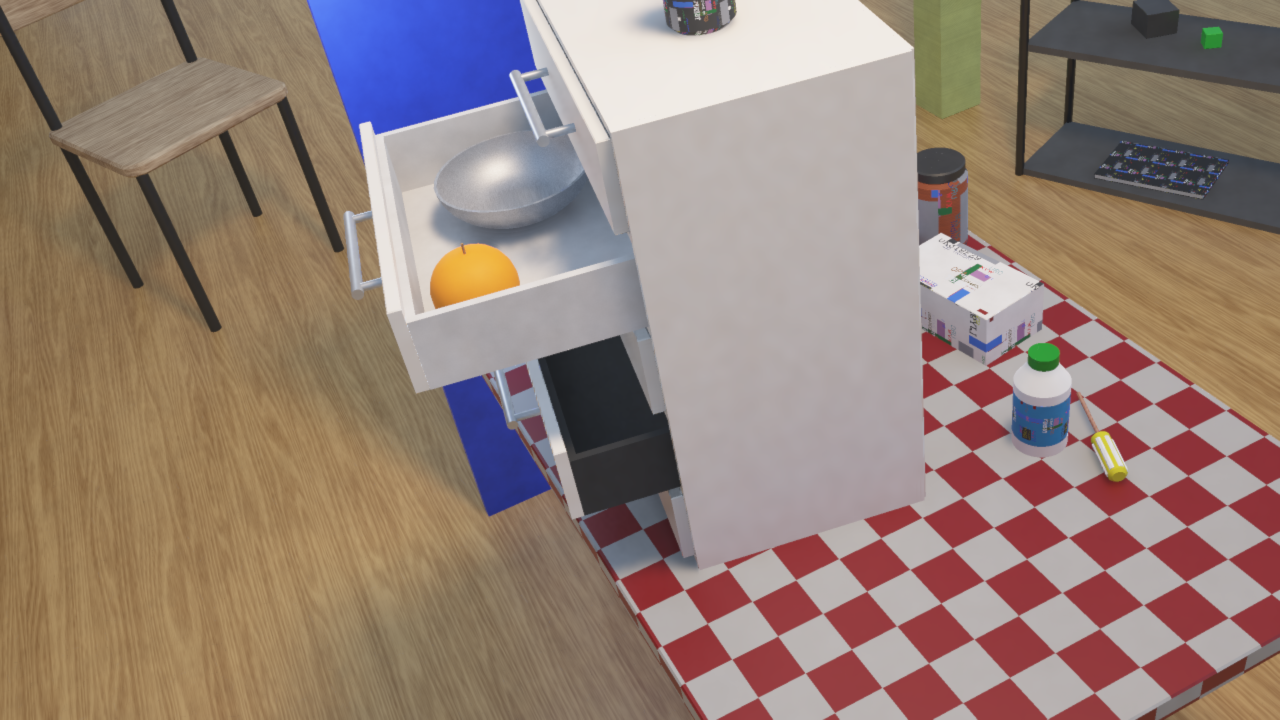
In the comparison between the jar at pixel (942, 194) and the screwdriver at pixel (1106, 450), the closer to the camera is the screwdriver.
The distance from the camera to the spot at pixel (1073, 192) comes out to 2.73 meters.
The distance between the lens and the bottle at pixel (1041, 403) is 1.19 meters.
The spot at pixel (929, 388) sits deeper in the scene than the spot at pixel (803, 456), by 0.21 meters.
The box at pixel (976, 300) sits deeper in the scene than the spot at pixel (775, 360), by 0.29 meters.
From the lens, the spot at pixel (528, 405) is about 1.44 meters away.
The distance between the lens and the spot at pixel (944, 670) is 1.06 meters.
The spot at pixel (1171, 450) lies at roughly 1.22 meters from the camera.
